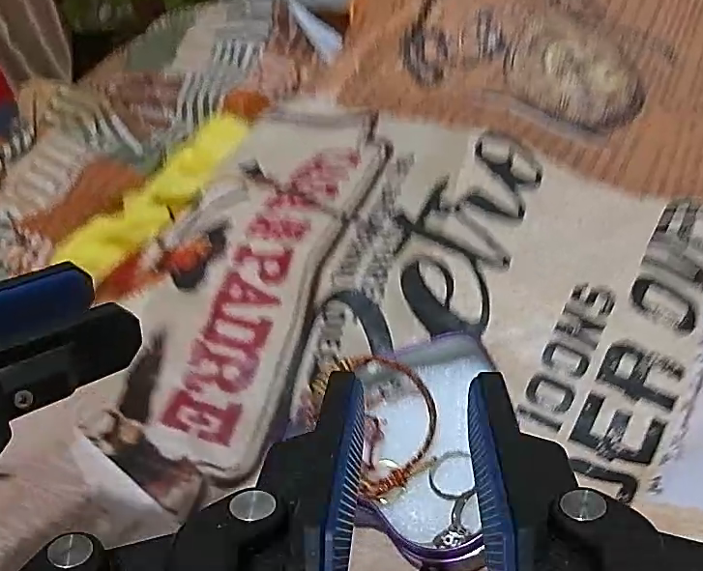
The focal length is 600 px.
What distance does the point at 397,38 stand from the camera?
508 millimetres

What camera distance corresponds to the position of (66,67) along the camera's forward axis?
160.0 cm

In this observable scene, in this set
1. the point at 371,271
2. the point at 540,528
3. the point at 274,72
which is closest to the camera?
the point at 540,528

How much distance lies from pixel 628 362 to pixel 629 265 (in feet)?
0.207

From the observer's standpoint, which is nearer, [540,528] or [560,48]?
[540,528]

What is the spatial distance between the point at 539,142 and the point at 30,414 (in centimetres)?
40.1

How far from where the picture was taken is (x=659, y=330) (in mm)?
276

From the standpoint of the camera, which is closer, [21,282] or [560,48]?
[21,282]

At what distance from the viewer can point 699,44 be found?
1.646ft

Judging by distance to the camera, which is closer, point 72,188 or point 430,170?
point 430,170

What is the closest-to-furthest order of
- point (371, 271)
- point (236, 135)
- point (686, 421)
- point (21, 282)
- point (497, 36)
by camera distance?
point (21, 282)
point (686, 421)
point (371, 271)
point (497, 36)
point (236, 135)

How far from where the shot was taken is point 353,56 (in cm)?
50.5

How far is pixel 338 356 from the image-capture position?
0.309 meters

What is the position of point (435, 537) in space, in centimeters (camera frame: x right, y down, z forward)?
(3.0, 9.7, 21.3)

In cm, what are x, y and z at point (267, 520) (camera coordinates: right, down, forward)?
(-1.2, 3.3, 7.9)

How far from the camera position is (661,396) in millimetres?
255

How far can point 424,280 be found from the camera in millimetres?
317

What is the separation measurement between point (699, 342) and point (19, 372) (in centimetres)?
29.6

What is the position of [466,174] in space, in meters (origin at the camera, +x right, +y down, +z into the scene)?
(0.077, -0.075, 0.395)

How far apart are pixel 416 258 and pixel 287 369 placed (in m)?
0.093

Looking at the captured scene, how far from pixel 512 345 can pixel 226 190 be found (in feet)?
0.752

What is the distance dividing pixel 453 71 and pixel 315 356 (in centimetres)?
30.0

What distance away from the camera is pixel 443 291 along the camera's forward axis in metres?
0.310
